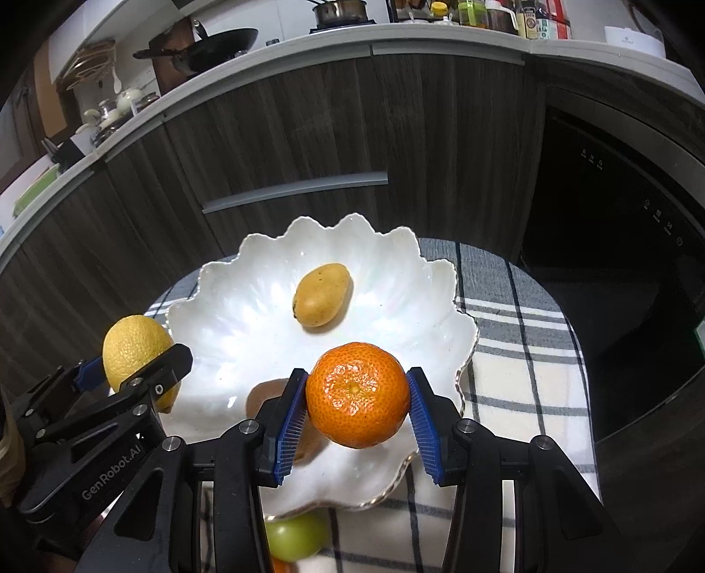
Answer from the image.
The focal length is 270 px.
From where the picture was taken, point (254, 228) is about 79 cm away.
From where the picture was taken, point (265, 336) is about 28 cm away.
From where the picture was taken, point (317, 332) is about 27 cm away.
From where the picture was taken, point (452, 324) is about 19 cm away.
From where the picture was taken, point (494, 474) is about 5 cm away.
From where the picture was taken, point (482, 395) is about 21 cm away.
